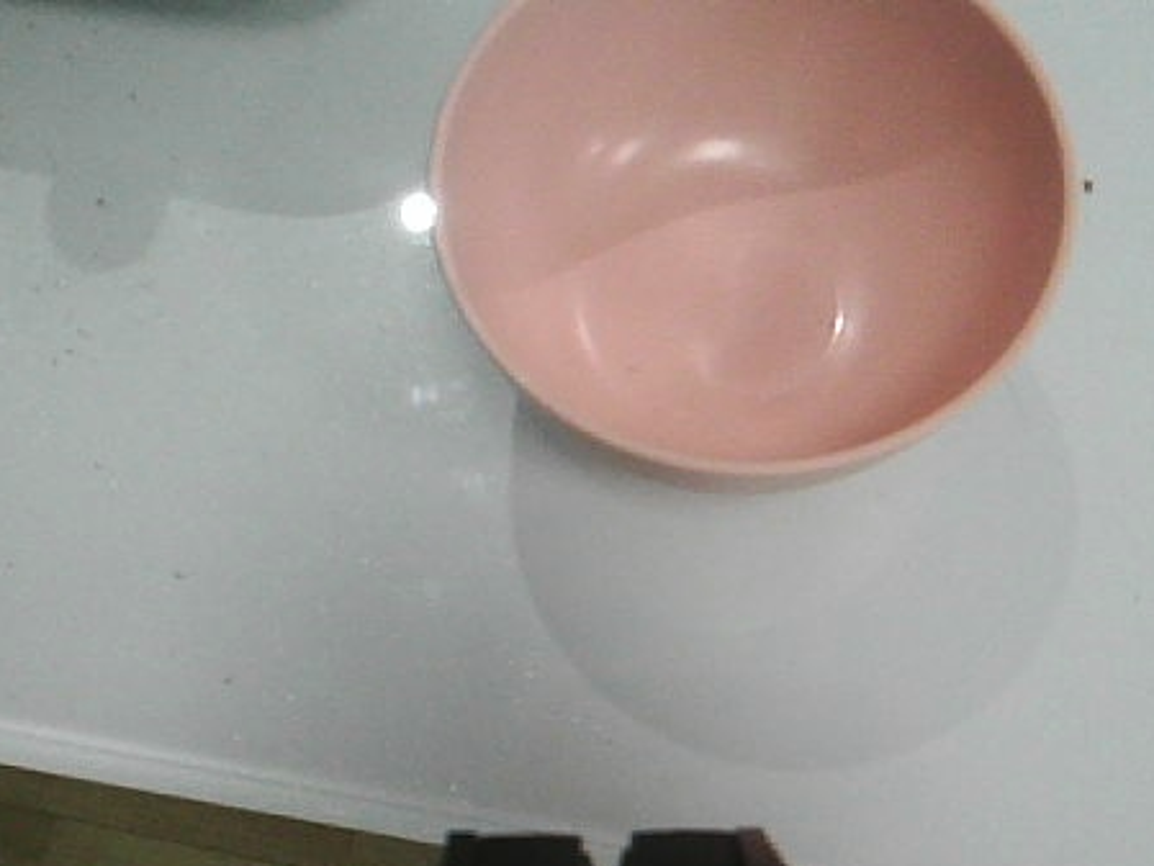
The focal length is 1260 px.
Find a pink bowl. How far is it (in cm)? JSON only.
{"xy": [749, 232], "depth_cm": 32.1}
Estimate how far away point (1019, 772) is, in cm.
28.8
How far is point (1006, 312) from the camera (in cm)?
27.2
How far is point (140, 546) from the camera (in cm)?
31.0
